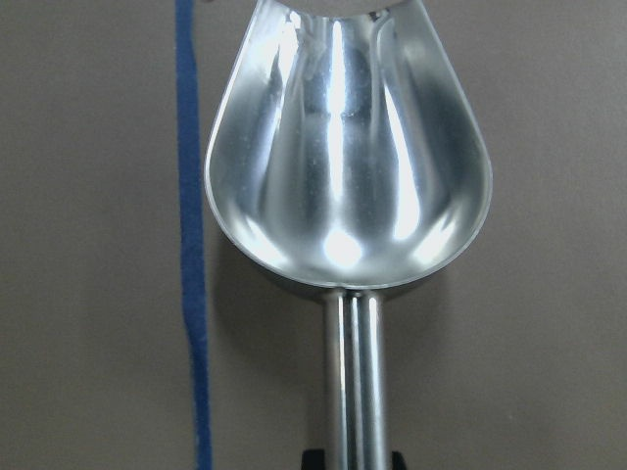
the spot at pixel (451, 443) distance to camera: 0.18 m
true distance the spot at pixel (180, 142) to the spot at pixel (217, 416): 0.12 m
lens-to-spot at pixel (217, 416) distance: 0.18 m
